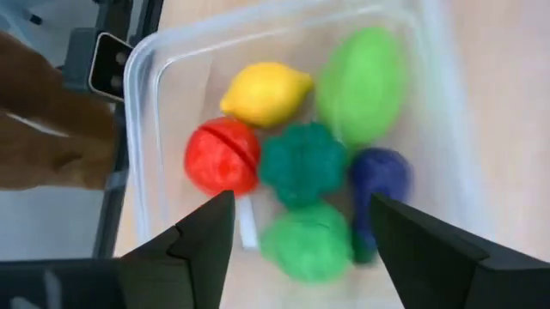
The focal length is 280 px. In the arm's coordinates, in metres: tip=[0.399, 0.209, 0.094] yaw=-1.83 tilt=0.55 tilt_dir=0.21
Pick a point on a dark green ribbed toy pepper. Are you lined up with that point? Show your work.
Dark green ribbed toy pepper: pixel (302, 162)
Going straight down, the gripper lands at: (313, 201)
Gap right in the image ≈ -0.004 m
Gap up in the image ≈ 0.021 m
Image right, in the arm's axes = (cos(yaw), sin(yaw)) = (cos(-1.83), sin(-1.83)) = (-0.256, -0.967)
Image up, in the arm's axes = (-sin(yaw), cos(yaw)) = (0.967, -0.256)
Move = gap right × image right + gap up × image up = -0.004 × (-0.256, -0.967) + 0.021 × (0.967, -0.256) = (0.021, -0.002) m
New position = tip + move = (0.399, 0.209) + (0.021, -0.002) = (0.420, 0.207) m
Length of the move = √(0.021² + (-0.002)²) = 0.021 m
Lined up (within 0.02 m)? 0.021 ≥ 0.02, so no
